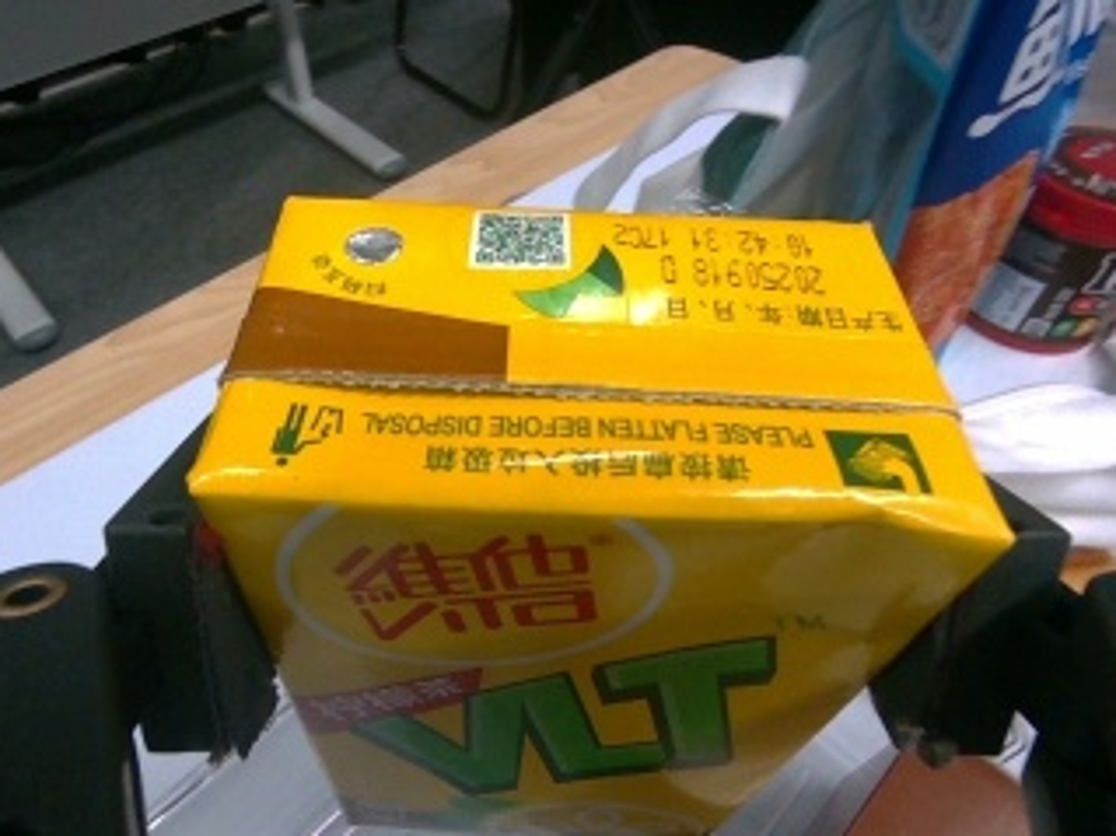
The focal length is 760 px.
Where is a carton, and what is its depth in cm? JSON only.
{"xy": [575, 470], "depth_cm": 6.5}
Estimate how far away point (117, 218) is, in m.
1.518
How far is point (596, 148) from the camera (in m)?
0.491
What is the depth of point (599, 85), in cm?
54.9
